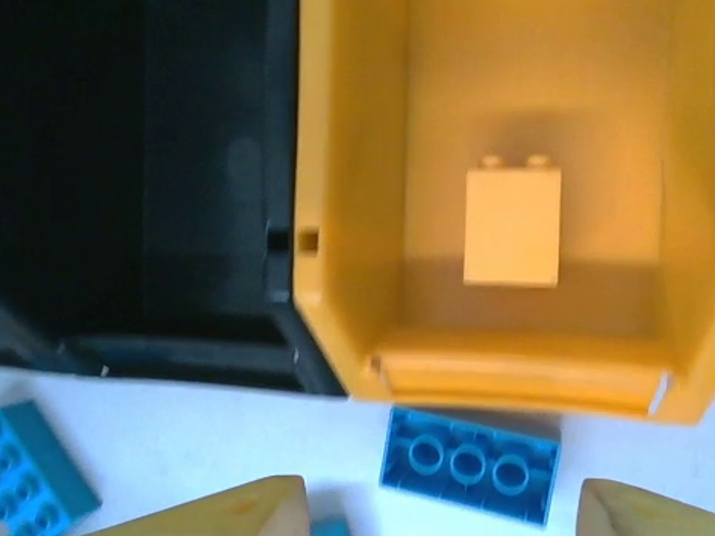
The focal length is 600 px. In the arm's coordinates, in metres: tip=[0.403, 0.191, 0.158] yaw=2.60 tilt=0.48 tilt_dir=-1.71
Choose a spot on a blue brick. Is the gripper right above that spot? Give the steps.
Blue brick: pixel (471, 464)
Going straight down, the gripper lands at: (505, 385)
Gap right in the image ≈ -0.015 m
Gap up in the image ≈ -0.033 m
Image right, in the arm's axes = (cos(yaw), sin(yaw)) = (cos(2.60), sin(2.60)) = (-0.857, 0.516)
Image up, in the arm's axes = (-sin(yaw), cos(yaw)) = (-0.516, -0.857)
Move = gap right × image right + gap up × image up = -0.015 × (-0.857, 0.516) + (-0.033) × (-0.516, -0.857) = (0.030, 0.021) m
Goal = tip + move = (0.403, 0.191) + (0.030, 0.021) = (0.433, 0.212) m
Distance to move = √(0.030² + 0.021²) = 0.037 m
Lined up (within 0.02 m)? 0.037 ≥ 0.02, so no
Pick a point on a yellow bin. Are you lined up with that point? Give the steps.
Yellow bin: pixel (349, 158)
Going straight down, the gripper lands at: (505, 385)
Gap right in the image ≈ -0.046 m
Gap up in the image ≈ 0.072 m
Image right, in the arm's axes = (cos(yaw), sin(yaw)) = (cos(2.60), sin(2.60)) = (-0.857, 0.516)
Image up, in the arm's axes = (-sin(yaw), cos(yaw)) = (-0.516, -0.857)
Move = gap right × image right + gap up × image up = -0.046 × (-0.857, 0.516) + 0.072 × (-0.516, -0.857) = (0.002, -0.085) m
Goal = tip + move = (0.403, 0.191) + (0.002, -0.085) = (0.405, 0.106) m
Distance to move = √(0.002² + (-0.085)²) = 0.085 m
Lined up (within 0.02 m)? 0.085 ≥ 0.02, so no
